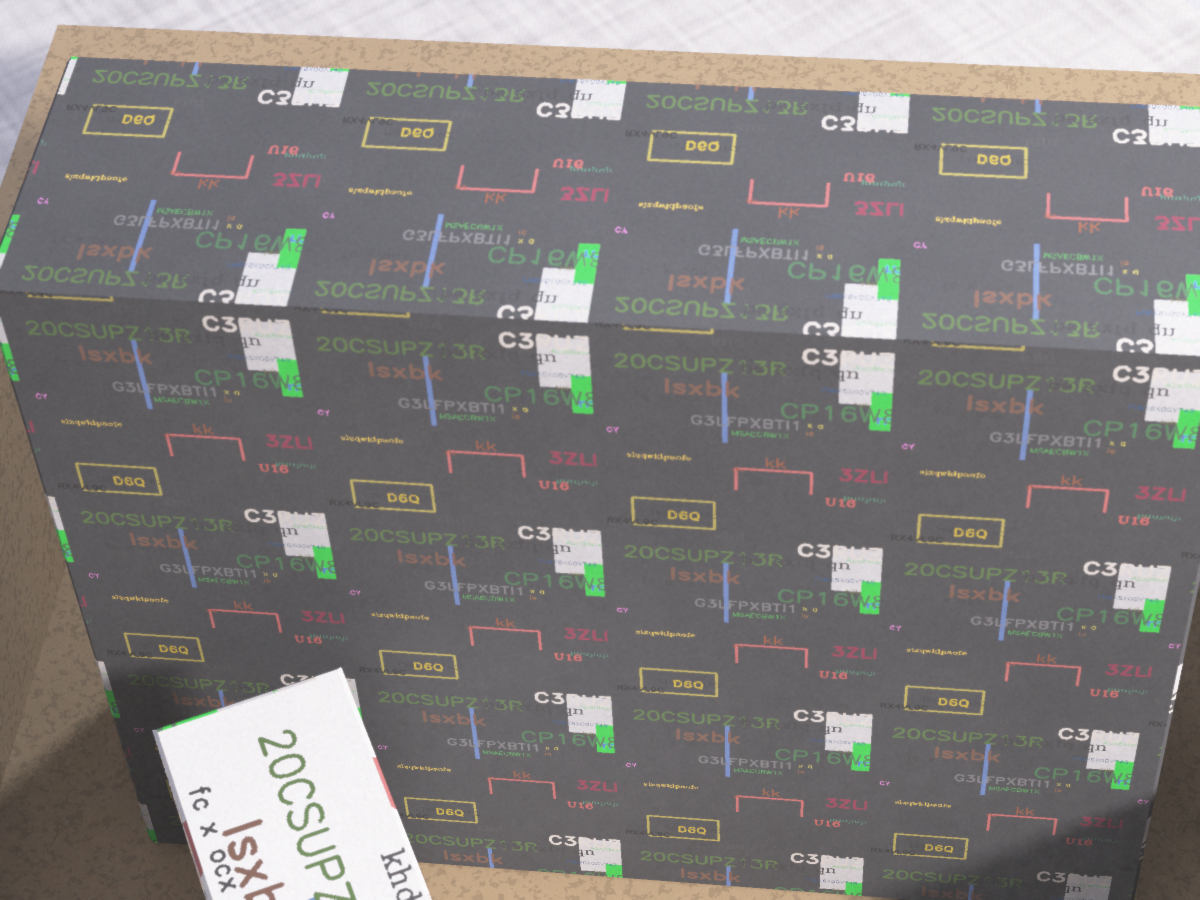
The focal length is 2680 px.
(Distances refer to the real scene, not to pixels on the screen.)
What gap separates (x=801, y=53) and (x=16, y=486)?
26.0cm

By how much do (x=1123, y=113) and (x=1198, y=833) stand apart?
0.18 metres

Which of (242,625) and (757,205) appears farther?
(242,625)

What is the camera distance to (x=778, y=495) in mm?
466

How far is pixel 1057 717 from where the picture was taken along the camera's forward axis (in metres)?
0.51

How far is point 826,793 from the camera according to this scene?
533 millimetres

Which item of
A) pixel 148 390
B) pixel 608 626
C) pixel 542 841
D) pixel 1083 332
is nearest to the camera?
pixel 1083 332

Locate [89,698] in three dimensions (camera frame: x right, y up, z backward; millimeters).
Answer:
(-115, -56, -602)

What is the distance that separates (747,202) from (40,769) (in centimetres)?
23.0

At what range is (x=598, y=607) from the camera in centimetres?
49.5

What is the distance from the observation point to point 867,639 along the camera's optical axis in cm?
49.3

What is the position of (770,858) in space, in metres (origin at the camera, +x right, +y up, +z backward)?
(0.035, -0.084, -0.553)

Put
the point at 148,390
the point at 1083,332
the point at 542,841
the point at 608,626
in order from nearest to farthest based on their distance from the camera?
the point at 1083,332 → the point at 148,390 → the point at 608,626 → the point at 542,841

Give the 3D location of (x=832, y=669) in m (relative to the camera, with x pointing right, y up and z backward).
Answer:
(0.044, -0.041, -0.502)

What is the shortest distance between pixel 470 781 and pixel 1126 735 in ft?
0.43

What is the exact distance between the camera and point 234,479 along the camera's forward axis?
0.48 m

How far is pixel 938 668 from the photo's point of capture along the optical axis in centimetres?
49.8

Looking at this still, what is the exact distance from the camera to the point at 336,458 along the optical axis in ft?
1.55

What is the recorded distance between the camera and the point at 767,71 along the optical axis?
61.8cm

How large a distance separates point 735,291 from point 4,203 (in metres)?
0.23

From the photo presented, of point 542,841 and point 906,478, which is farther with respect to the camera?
point 542,841

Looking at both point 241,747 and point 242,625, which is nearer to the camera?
point 241,747

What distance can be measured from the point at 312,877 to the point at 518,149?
0.13 metres
